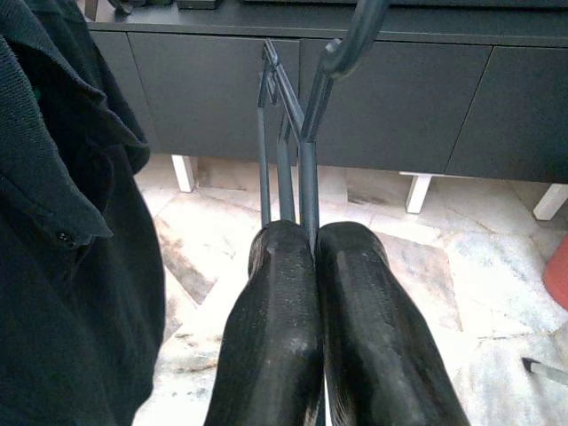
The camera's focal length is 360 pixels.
How far is the spot at pixel (414, 213) from where the picture was taken in cm? No need to be exact. Use a full sentence. -> The photo places the spot at pixel (414, 213) at a depth of 111 cm.
Along the viewing direction, how far away is the spot at pixel (184, 344) in cm? No need to be exact. Use a full sentence. -> The camera is separated from the spot at pixel (184, 344) by 84 cm.
Please compute the straight-line distance between the spot at pixel (195, 162) and the spot at pixel (414, 213). Use cm. No need to be exact. Use a full sentence. -> The distance from the spot at pixel (195, 162) to the spot at pixel (414, 213) is 75 cm.
From the camera, how far is the spot at pixel (478, 106) in cm? No need to be exact. Use a full sentence. -> Relative to the camera, the spot at pixel (478, 106) sits at a depth of 79 cm.
From this vantage point, how far off is the spot at pixel (185, 286) in cm? No need to be exact. Use a full sentence. -> From where the picture was taken, the spot at pixel (185, 286) is about 95 cm away.
How far away does the spot at pixel (232, 270) sit from the point where this was shot in cm? No need to be exact. Use a full sentence. -> The depth of the spot at pixel (232, 270) is 98 cm.
How far is the spot at pixel (195, 162) from me, looking through this camera in cm? No need to be exact. Use a full sentence. -> Relative to the camera, the spot at pixel (195, 162) sits at a depth of 127 cm.
distance camera the spot at pixel (203, 356)
Use cm. No need to be exact. Use a full sentence. -> Relative to the camera, the spot at pixel (203, 356) sits at a depth of 82 cm.
